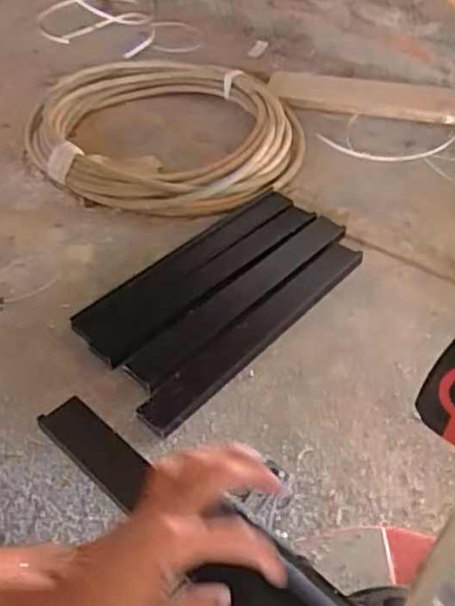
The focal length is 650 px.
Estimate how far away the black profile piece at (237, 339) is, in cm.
81.8
